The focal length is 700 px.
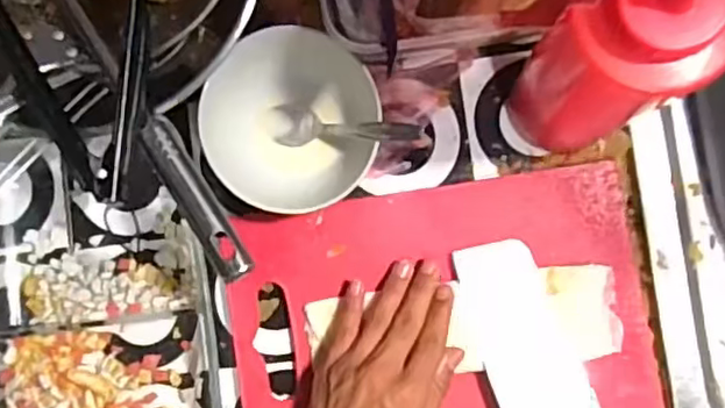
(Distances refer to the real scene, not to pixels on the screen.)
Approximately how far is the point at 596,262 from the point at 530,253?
43 millimetres

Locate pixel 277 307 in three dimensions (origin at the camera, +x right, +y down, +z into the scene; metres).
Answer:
(-0.062, 0.075, 0.505)

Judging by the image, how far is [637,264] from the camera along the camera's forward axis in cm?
48.3

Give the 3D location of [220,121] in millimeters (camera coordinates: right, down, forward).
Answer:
(-97, -56, 470)

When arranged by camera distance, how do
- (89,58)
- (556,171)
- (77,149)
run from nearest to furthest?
(77,149) → (89,58) → (556,171)

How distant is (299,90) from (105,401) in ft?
0.861

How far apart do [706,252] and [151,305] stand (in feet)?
1.247

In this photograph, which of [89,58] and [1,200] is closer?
[89,58]

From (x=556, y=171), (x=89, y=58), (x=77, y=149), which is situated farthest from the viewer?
(x=556, y=171)

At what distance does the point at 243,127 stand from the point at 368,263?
0.130m

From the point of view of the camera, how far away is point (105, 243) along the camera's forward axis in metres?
0.509

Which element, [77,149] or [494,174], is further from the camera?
[494,174]

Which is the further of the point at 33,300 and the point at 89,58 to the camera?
the point at 33,300

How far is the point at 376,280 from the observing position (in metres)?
0.500

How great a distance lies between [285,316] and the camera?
0.504m

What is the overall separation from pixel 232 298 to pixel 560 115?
26.2cm

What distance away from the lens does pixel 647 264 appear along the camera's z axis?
482 mm

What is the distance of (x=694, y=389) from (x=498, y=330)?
0.128m

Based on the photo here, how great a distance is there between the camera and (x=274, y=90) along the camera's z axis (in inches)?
19.15

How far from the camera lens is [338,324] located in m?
0.487

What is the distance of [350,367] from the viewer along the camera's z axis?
450mm

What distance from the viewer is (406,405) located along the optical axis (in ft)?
1.423

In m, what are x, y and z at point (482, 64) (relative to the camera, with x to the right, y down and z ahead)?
(0.084, -0.099, 0.504)
